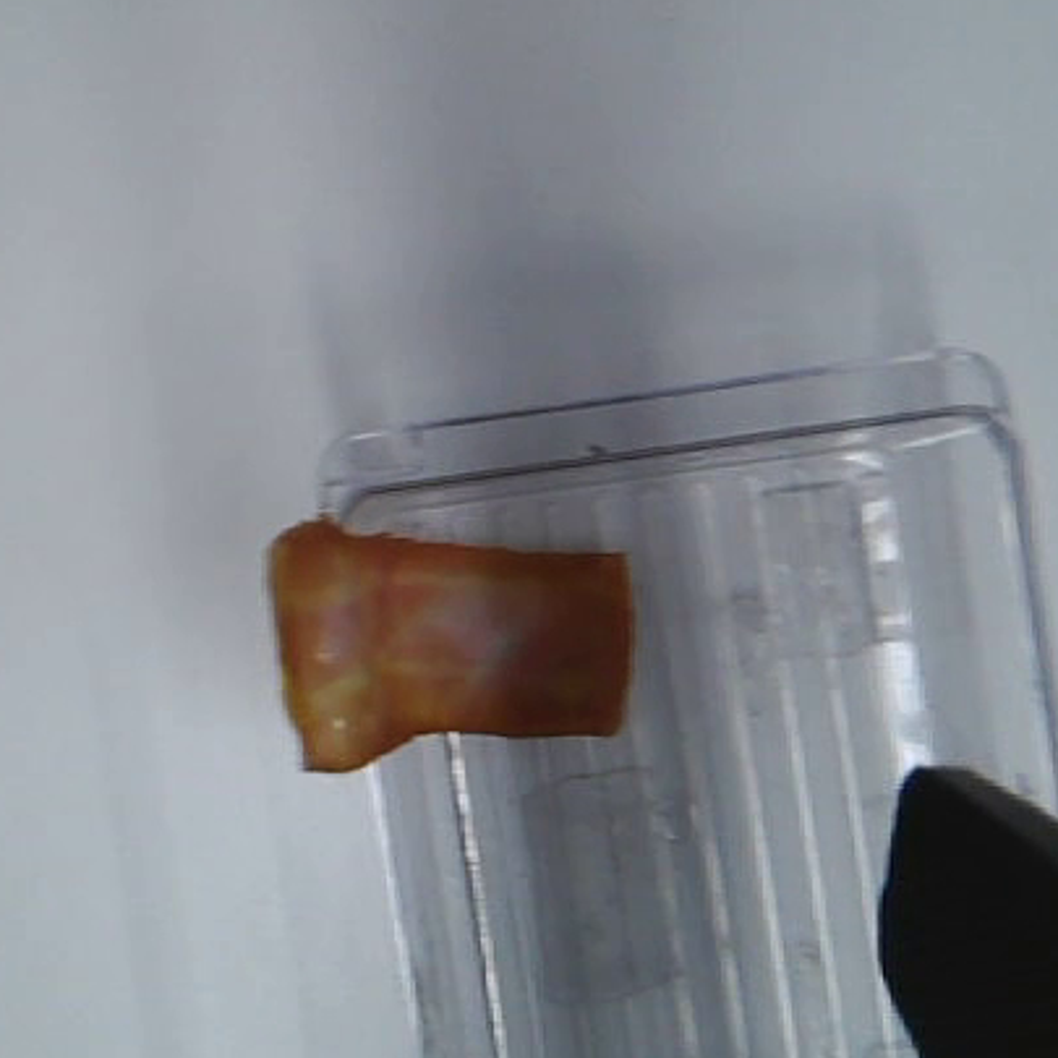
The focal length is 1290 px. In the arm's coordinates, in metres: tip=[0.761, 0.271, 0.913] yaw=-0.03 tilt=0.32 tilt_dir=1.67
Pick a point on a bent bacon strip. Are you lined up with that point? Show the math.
Bent bacon strip: pixel (408, 638)
Spot straight below the gripper: (392, 646)
Gap right in the picture ~ 0.003 m
Gap up in the picture ~ 0.000 m
Picture right, in the arm's axes = (cos(yaw), sin(yaw)) = (cos(-0.03), sin(-0.03)) = (1.000, -0.030)
Picture up, in the arm's axes = (-sin(yaw), cos(yaw)) = (0.030, 1.000)
Move = gap right * picture right + gap up * picture up = 0.003 * (1.000, -0.030) + 0.000 * (0.030, 1.000) = (0.003, 0.000) m
Goal = tip + move = (0.761, 0.271) + (0.003, 0.000) = (0.764, 0.271) m
Distance to move = sqrt(0.003**2 + 0.000**2) = 0.003 m
Lined up (within 0.02 m)? 0.003 < 0.02, so yes
